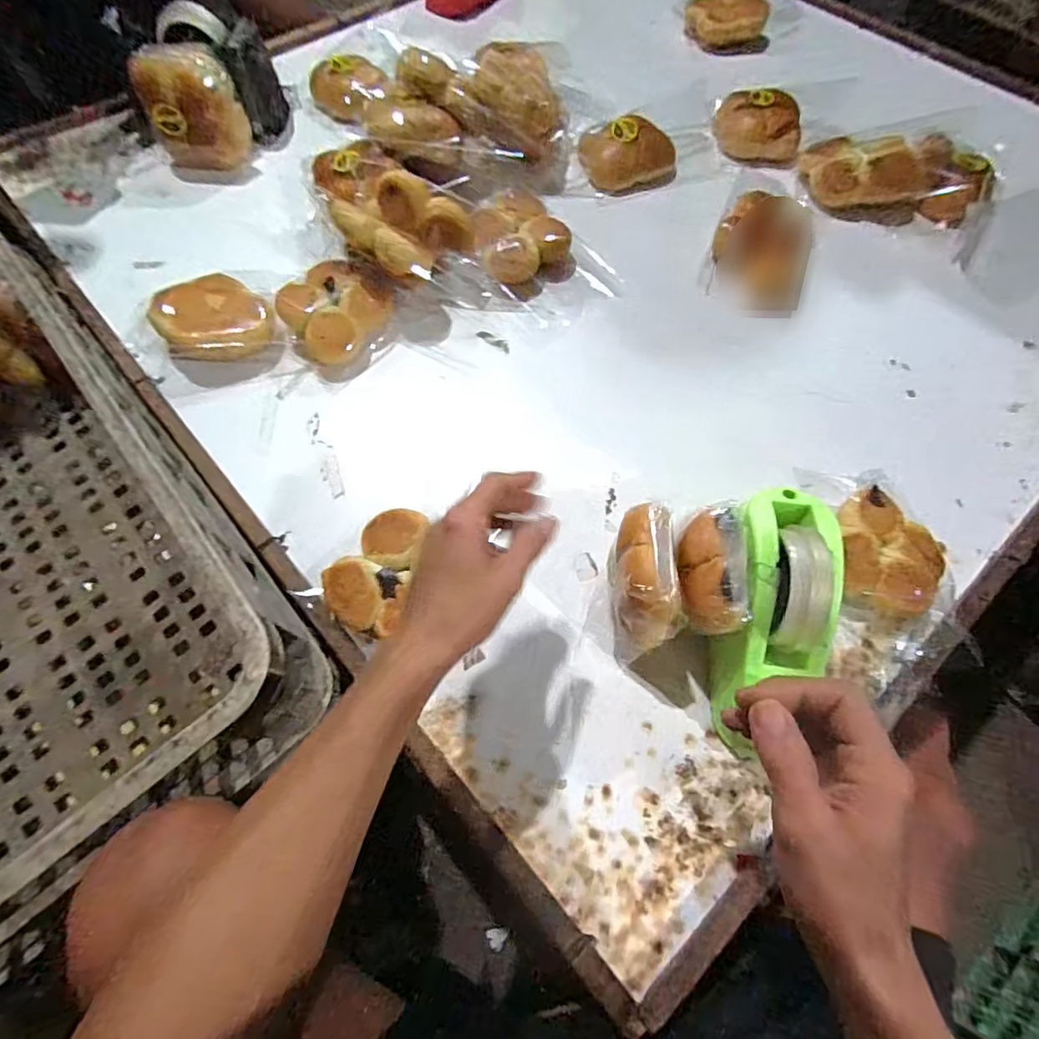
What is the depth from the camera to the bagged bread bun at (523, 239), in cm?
63.9
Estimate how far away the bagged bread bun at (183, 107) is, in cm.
67.7
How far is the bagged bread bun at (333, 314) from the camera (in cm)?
59.9
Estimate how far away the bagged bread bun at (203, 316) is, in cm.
58.7
